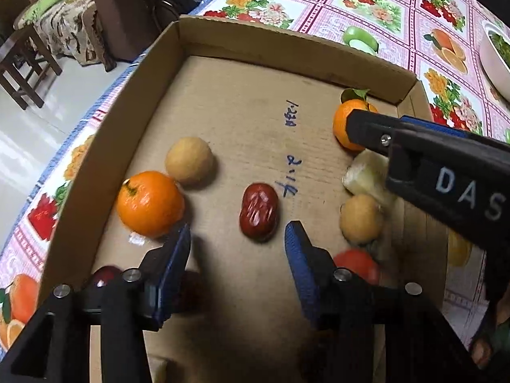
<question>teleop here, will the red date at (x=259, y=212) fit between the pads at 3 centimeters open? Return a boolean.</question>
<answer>True</answer>
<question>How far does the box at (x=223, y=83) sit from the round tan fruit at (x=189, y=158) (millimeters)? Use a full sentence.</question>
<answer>Going straight from the round tan fruit at (x=189, y=158) to the box at (x=223, y=83) covers 78 millimeters.</answer>
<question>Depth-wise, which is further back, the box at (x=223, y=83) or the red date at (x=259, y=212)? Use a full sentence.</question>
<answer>Given the box at (x=223, y=83) and the red date at (x=259, y=212), the farther one from the lens is the box.</answer>
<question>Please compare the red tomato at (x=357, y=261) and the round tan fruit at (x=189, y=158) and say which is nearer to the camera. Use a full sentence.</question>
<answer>Out of the red tomato at (x=357, y=261) and the round tan fruit at (x=189, y=158), closest to the camera is the red tomato.</answer>
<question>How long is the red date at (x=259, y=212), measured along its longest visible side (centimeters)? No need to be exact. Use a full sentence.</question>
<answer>Judging from the image, the red date at (x=259, y=212) is about 3 centimeters long.</answer>
